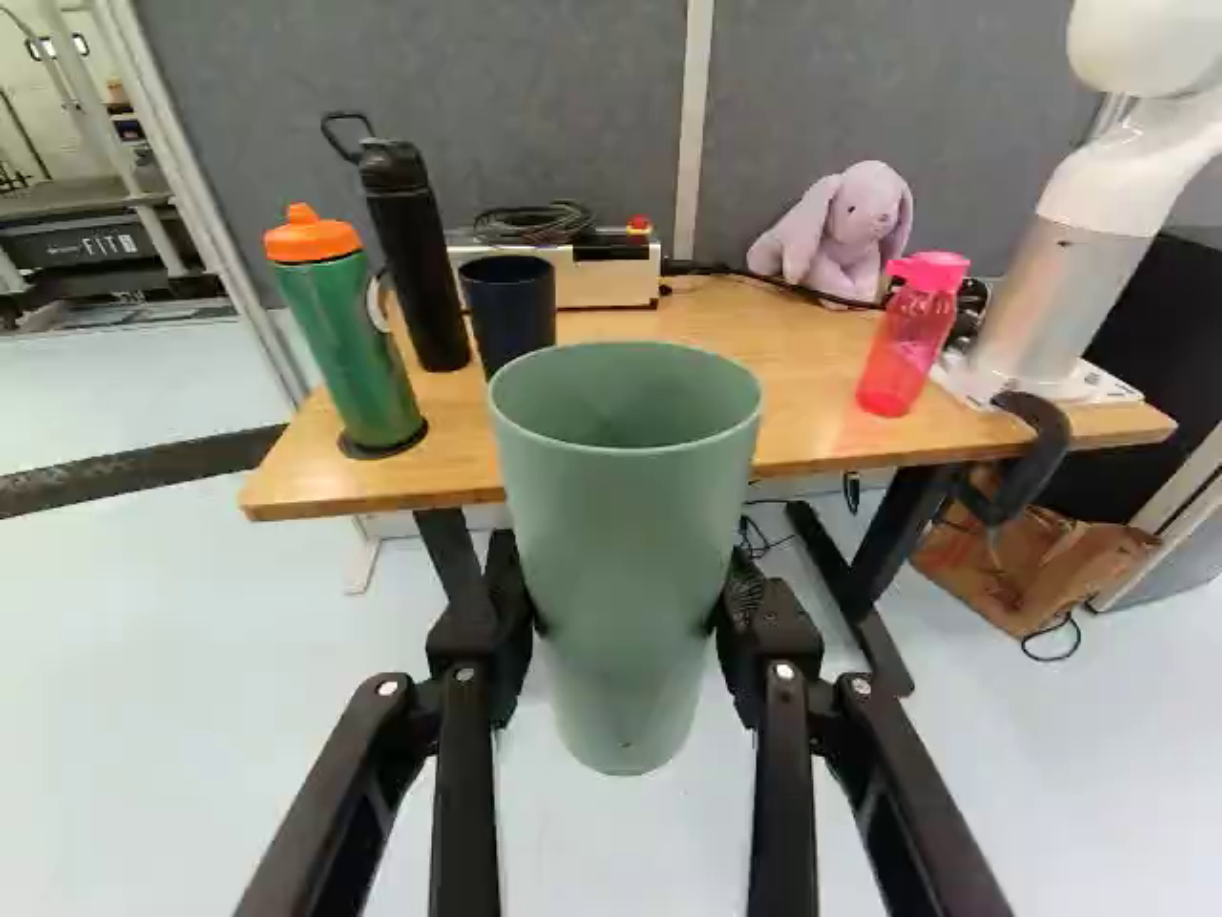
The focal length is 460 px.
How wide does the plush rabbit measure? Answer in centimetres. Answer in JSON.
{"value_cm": 20.1}
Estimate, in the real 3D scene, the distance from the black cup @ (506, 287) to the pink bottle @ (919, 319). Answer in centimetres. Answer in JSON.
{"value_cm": 41.5}
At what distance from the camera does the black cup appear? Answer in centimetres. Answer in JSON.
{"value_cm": 39.0}
